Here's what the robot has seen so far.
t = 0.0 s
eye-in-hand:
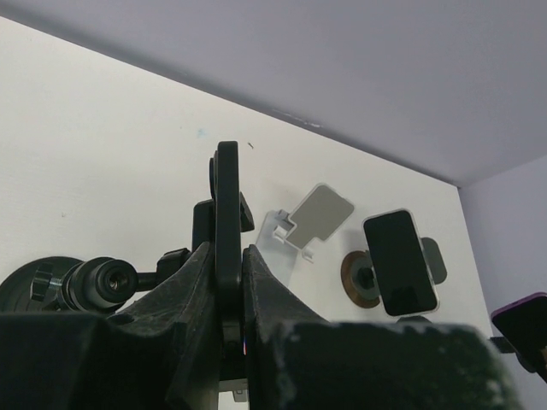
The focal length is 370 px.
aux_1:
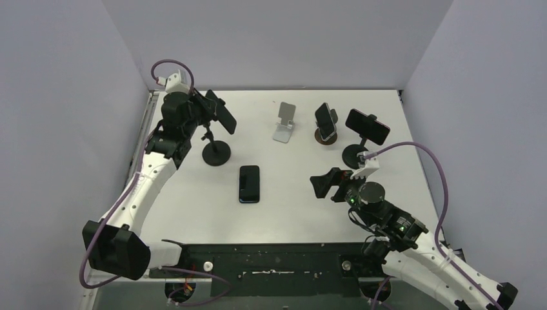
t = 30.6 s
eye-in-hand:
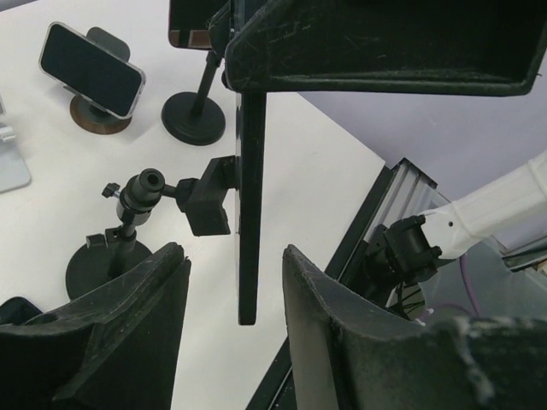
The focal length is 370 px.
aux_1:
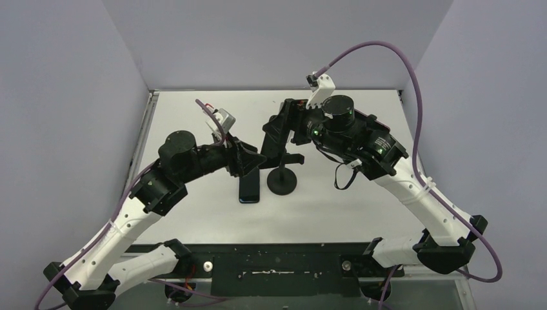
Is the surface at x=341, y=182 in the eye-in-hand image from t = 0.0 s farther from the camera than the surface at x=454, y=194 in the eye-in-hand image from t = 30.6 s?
no
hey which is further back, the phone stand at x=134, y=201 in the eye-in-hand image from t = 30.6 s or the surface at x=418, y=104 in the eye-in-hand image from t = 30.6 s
surface at x=418, y=104 in the eye-in-hand image from t = 30.6 s
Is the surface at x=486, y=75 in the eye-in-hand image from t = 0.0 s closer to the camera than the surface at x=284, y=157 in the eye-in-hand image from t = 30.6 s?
yes
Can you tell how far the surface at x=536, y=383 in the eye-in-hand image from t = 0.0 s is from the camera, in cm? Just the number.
73.7
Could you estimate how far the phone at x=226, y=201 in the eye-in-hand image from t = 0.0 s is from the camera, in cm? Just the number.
12.5
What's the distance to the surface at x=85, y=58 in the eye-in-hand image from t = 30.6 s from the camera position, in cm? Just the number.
48.9
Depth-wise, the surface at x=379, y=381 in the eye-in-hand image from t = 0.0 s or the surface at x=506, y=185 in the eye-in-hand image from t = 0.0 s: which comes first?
surface at x=379, y=381 in the eye-in-hand image from t = 0.0 s
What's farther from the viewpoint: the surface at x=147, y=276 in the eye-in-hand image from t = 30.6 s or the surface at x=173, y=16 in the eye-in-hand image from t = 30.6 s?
surface at x=173, y=16 in the eye-in-hand image from t = 30.6 s
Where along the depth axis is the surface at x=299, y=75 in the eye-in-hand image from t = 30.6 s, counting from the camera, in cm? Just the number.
10.6
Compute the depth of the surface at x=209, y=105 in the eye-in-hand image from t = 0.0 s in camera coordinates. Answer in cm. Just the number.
56.3
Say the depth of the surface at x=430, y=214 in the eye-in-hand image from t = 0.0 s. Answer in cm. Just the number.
80.4
